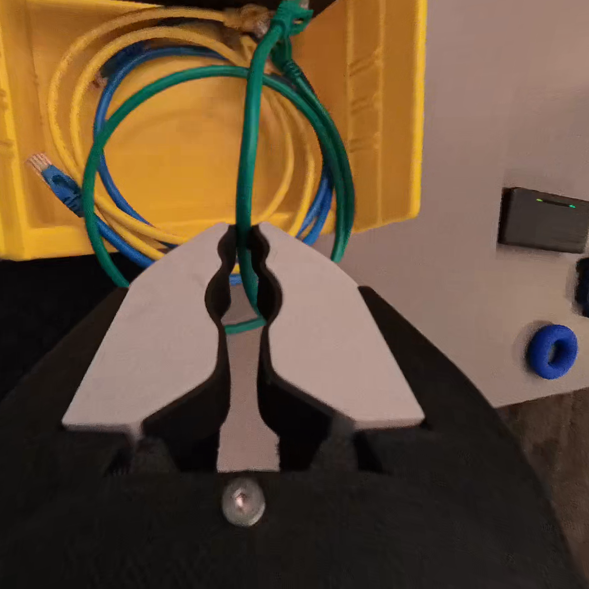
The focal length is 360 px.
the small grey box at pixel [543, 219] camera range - 421mm
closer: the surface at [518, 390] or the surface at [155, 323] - The surface at [155, 323]
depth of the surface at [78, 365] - 72mm
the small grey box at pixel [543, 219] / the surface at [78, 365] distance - 475mm
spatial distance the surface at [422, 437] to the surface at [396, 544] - 20mm
